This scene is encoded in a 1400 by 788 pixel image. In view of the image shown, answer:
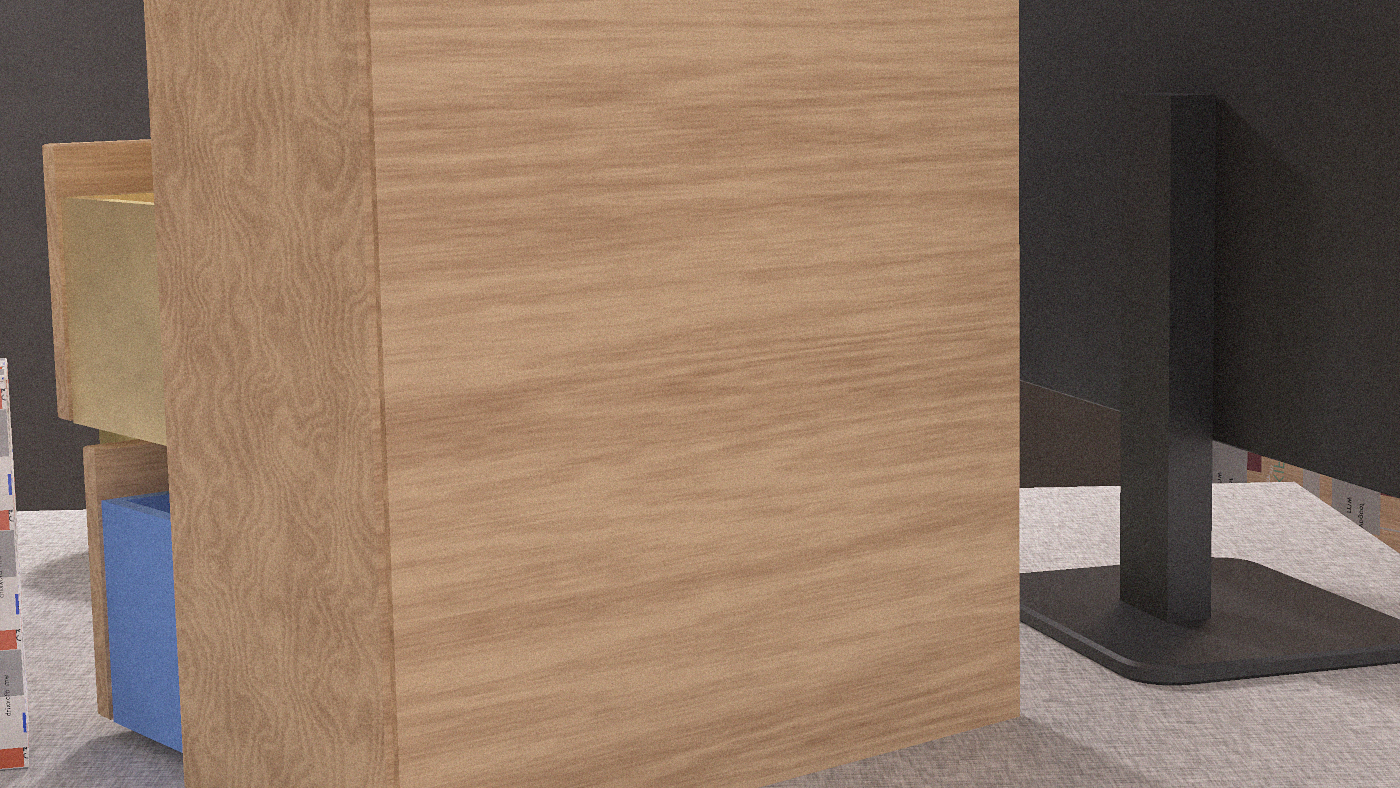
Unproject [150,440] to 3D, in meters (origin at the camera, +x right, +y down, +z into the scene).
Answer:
(-0.239, 0.020, 1.059)

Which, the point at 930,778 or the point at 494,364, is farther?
the point at 930,778

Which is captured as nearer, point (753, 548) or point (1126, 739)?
point (753, 548)

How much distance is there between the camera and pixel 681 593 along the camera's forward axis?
98.7 centimetres

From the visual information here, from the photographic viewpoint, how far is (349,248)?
2.917ft

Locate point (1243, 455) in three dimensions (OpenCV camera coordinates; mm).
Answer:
(1083, 123, 4846)

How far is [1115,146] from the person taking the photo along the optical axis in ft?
4.395

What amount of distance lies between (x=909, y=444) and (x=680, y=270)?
15.2 centimetres

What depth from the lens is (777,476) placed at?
1014 mm

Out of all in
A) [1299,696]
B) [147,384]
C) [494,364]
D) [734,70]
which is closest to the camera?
[494,364]

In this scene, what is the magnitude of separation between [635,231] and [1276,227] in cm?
37.8

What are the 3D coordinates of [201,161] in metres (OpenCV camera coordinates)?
(-0.199, -0.093, 0.970)

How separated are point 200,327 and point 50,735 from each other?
0.823 feet

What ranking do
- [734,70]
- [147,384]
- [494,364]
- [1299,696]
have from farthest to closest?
[1299,696] → [147,384] → [734,70] → [494,364]

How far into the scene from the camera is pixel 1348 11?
1.104 m

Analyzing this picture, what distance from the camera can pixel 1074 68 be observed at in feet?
4.541

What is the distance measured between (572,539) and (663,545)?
0.151 ft

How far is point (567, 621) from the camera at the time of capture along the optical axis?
95.1 centimetres

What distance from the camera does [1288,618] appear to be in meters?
1.259

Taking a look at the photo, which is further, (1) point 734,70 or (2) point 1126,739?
(2) point 1126,739

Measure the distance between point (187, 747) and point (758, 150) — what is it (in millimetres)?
350

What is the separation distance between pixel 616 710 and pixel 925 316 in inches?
8.86

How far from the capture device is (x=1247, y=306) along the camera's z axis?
1.209 m
